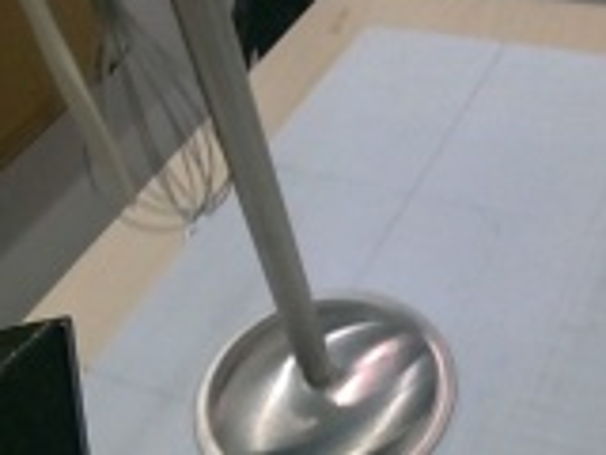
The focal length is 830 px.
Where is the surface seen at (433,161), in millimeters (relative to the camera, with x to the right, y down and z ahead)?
(94, -47, 588)

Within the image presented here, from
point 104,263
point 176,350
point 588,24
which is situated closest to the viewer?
point 176,350

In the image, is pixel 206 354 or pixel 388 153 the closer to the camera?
pixel 206 354

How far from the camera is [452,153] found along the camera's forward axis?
1.938ft

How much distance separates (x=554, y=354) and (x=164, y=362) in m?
0.233

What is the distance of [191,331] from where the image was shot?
51.9 centimetres

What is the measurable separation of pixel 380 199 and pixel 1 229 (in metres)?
1.290

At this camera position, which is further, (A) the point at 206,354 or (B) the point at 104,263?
(B) the point at 104,263

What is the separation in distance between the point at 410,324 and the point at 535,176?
0.502 ft

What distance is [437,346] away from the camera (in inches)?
18.26

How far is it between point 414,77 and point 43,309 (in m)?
0.330

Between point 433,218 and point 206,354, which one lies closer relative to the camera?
point 206,354

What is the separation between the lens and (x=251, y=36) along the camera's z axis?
1.620m

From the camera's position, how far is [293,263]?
1.278ft

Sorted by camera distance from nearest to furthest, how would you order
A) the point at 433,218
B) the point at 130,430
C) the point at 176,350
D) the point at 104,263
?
1. the point at 130,430
2. the point at 176,350
3. the point at 433,218
4. the point at 104,263

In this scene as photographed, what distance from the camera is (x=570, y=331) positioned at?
0.455m

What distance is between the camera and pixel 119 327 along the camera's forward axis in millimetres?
535

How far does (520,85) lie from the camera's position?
0.633 meters

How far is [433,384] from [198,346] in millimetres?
150

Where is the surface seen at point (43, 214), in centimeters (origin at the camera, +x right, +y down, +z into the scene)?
(-50.4, -2.1, 169.9)

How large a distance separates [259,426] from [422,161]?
238 millimetres

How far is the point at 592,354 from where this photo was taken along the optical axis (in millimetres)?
440

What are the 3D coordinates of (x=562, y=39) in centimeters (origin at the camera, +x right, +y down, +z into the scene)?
(21.9, -15.7, 68.9)
